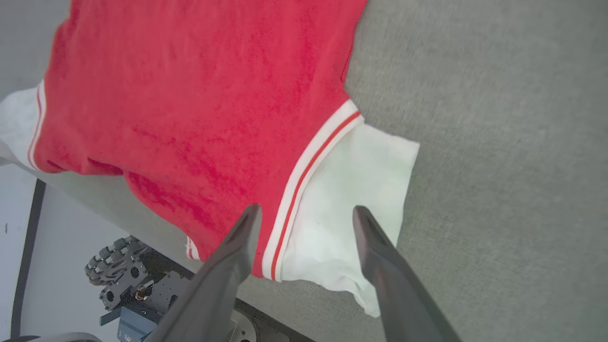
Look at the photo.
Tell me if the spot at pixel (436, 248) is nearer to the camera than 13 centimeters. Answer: no
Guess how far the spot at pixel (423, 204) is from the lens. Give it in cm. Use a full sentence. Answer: The spot at pixel (423, 204) appears at a camera distance of 16.1 centimeters.
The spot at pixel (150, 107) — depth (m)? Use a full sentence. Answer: The distance between the lens and the spot at pixel (150, 107) is 0.220 meters.
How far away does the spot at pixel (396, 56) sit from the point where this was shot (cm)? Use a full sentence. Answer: The distance from the camera to the spot at pixel (396, 56) is 16.2 centimeters.
